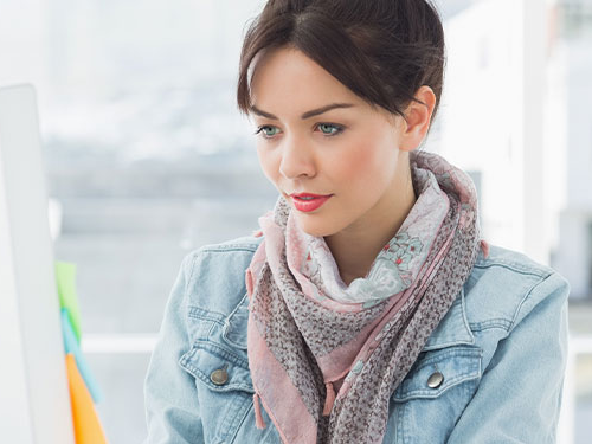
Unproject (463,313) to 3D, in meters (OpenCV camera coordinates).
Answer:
(0.19, 0.11, 1.21)

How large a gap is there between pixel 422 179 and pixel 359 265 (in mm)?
135

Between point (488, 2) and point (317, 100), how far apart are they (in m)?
2.33

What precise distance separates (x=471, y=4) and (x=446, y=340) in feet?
8.41

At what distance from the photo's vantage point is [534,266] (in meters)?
1.26

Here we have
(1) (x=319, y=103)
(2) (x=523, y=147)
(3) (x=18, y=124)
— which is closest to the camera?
(3) (x=18, y=124)

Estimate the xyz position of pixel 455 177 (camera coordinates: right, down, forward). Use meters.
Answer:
(0.20, -0.06, 1.34)

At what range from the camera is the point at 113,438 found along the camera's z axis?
148 inches

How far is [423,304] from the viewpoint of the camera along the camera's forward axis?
47.5 inches

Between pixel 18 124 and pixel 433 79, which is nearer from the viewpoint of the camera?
pixel 18 124

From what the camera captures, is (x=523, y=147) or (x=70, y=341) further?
(x=523, y=147)

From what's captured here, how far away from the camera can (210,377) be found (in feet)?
4.17

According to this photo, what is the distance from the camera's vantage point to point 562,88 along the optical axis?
19.3 ft

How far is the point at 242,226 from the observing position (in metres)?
3.75

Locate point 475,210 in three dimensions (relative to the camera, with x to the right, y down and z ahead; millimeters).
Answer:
(219, -14, 1304)

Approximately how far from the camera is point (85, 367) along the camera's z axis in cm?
75

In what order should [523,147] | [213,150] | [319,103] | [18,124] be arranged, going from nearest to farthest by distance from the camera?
[18,124] < [319,103] < [523,147] < [213,150]

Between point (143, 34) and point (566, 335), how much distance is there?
3.04m

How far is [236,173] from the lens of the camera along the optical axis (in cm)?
369

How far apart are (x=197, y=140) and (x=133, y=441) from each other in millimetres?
1234

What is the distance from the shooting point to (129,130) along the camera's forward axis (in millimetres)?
3855

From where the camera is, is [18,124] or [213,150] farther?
[213,150]

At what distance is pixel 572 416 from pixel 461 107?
3.24ft
